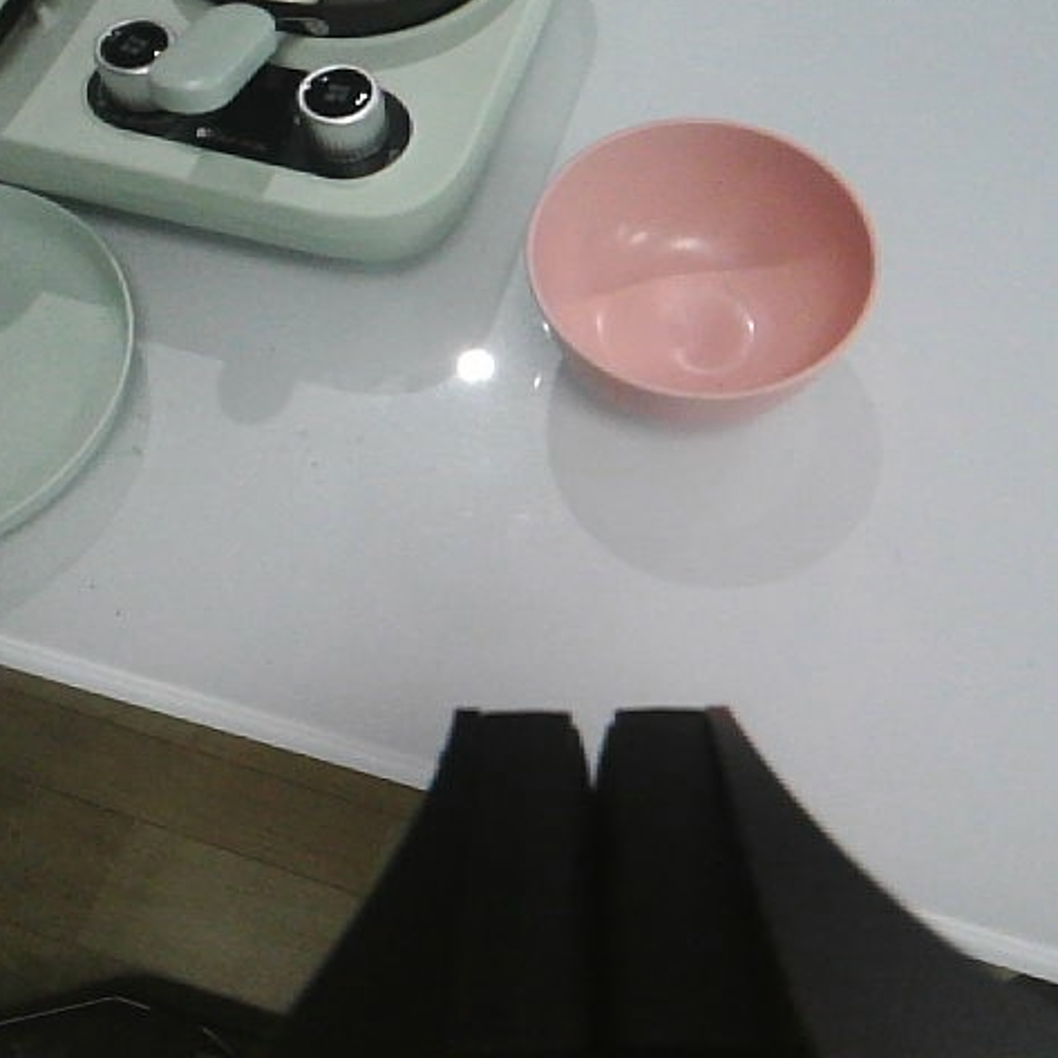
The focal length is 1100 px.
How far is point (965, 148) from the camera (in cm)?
52.1
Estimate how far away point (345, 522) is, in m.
0.432
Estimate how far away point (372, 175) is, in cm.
43.2
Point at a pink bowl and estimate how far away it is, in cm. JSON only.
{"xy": [701, 253], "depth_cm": 47.3}
